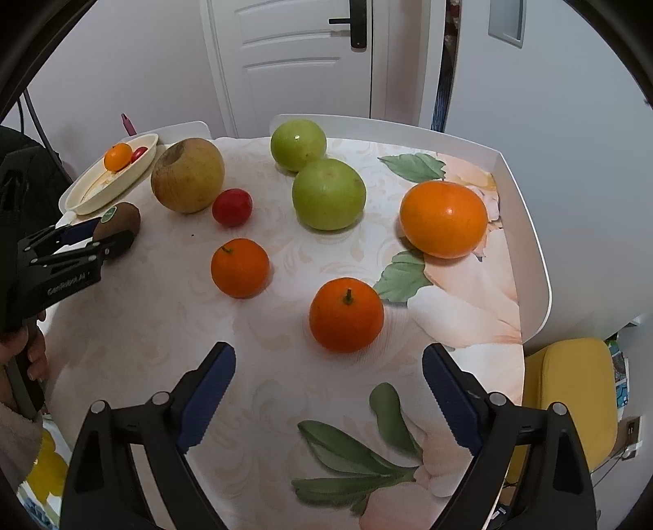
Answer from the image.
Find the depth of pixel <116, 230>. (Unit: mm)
165 millimetres

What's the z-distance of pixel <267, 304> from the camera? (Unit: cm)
14.8 centimetres

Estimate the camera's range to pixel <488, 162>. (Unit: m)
0.205 metres

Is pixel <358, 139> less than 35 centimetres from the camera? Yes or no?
yes

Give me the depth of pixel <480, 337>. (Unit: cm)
12.6 centimetres

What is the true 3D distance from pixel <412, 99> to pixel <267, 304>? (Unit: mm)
1083 millimetres

